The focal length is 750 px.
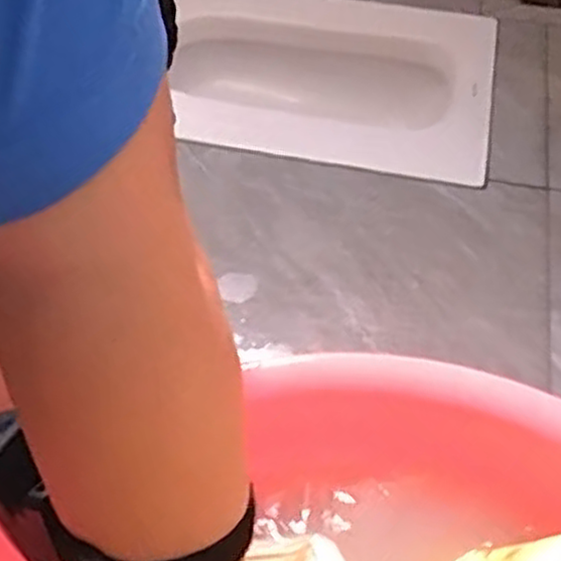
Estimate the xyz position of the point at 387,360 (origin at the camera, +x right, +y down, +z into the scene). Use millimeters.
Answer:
(64, 47, 440)

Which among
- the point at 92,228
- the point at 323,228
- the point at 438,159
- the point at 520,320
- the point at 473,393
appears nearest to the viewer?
the point at 92,228

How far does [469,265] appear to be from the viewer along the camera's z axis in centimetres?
77.4

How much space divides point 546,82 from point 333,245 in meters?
0.466

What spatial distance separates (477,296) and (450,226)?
0.100 meters

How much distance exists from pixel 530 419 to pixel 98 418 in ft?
0.882

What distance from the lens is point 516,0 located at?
1.205m

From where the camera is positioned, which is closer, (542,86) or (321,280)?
(321,280)

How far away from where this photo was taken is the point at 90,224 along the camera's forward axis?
0.680 ft

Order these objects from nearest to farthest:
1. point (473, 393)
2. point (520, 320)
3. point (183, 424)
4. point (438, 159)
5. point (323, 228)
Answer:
1. point (183, 424)
2. point (473, 393)
3. point (520, 320)
4. point (323, 228)
5. point (438, 159)

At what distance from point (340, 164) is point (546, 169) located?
24.6 cm

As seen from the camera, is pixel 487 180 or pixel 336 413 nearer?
pixel 336 413

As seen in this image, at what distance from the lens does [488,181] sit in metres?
0.862

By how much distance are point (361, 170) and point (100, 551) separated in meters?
0.671

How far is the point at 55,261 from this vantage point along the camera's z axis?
21.2 centimetres

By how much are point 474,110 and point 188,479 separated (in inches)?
32.65

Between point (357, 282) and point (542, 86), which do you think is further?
point (542, 86)

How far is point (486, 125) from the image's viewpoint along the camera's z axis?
37.02 inches

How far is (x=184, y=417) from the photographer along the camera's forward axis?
0.784 ft

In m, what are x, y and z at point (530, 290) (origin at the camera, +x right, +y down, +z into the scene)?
(0.257, 0.010, 0.746)

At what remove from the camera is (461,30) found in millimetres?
1071

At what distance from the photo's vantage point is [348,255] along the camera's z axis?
0.778 metres

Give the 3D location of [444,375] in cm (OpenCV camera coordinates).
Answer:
(9.7, 5.6, 43.3)
